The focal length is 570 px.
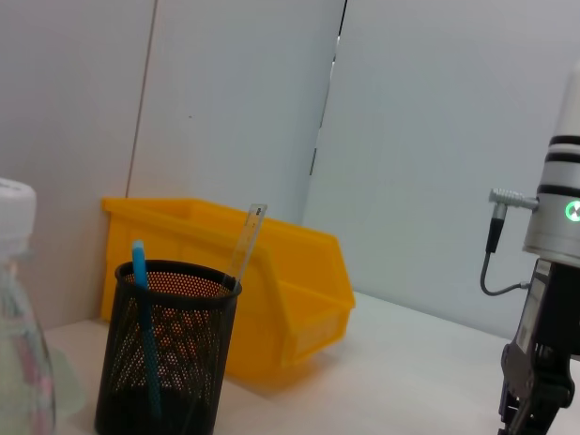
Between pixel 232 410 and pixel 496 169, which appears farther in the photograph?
pixel 496 169

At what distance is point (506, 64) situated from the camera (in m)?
0.781

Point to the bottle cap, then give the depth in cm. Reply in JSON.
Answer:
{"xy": [7, 211], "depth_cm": 14.4}

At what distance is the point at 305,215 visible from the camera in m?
0.926

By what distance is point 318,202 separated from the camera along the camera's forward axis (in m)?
0.915

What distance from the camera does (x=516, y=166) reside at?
782 mm

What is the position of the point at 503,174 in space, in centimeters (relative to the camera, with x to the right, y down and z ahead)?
(29.0, -5.8, 78.9)

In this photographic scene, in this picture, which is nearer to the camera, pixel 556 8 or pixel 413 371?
pixel 413 371

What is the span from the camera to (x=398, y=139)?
851mm

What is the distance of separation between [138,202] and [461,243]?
18.64 inches

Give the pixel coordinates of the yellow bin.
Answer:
[286,293]

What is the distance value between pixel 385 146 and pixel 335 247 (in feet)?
1.126

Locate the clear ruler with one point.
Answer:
(248,239)

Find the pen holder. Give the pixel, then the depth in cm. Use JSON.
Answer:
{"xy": [165, 352], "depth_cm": 34.1}

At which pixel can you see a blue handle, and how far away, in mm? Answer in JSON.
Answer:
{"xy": [139, 262], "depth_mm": 347}

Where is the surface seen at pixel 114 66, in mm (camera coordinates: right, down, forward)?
(-154, -133, 503)

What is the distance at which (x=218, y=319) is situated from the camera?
13.76 inches

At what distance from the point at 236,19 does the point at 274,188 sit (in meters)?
0.257

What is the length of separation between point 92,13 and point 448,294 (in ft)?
1.964

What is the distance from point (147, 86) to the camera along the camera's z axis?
1.791 ft

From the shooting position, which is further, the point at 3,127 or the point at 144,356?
the point at 3,127

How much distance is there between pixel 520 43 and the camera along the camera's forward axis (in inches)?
30.38
